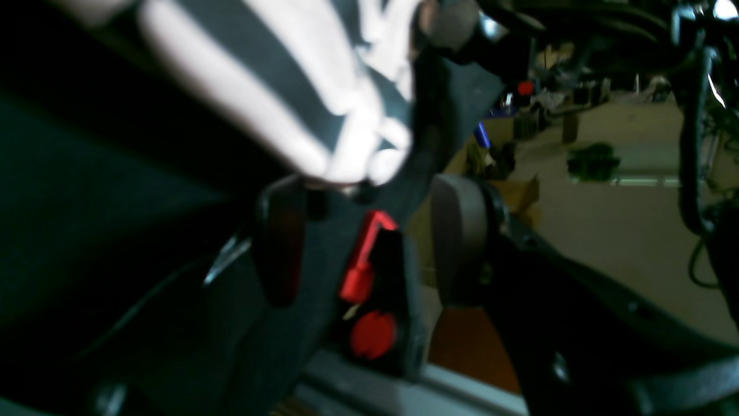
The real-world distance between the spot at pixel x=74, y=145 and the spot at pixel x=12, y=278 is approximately 3.6 cm.
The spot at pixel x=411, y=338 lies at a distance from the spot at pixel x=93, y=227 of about 13.3 cm.
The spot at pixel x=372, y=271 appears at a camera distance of 18.2 cm.
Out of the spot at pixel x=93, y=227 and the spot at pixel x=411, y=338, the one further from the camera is the spot at pixel x=411, y=338.
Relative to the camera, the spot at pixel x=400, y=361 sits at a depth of 15.6 cm.
